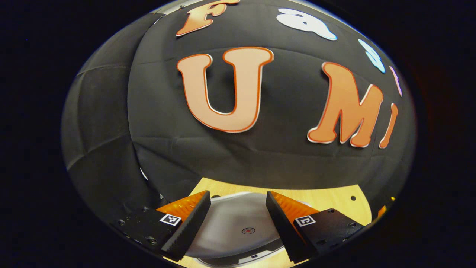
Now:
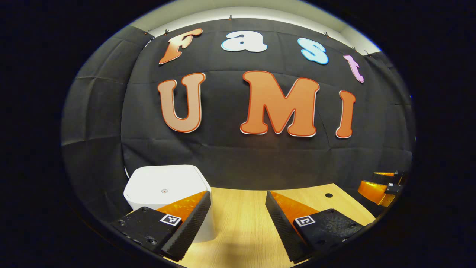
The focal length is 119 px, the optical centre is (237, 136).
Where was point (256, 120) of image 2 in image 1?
[328, 127]
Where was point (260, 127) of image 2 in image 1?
[328, 135]
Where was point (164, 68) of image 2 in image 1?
[186, 41]
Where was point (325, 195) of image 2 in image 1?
[351, 198]
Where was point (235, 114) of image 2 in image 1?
[304, 116]
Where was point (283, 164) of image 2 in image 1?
[331, 171]
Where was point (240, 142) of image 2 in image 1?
[298, 149]
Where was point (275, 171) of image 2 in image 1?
[322, 177]
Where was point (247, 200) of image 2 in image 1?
hidden
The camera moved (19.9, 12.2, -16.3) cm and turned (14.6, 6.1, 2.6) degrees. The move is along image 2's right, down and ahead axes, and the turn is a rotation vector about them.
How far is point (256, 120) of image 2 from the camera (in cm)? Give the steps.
Match in image 1: (328, 127)
Lens distortion: too large to triangulate
Estimated depth ≈ 53.4 cm
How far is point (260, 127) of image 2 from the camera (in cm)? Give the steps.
Match in image 1: (328, 135)
Lens distortion: too large to triangulate
Estimated depth ≈ 54.1 cm
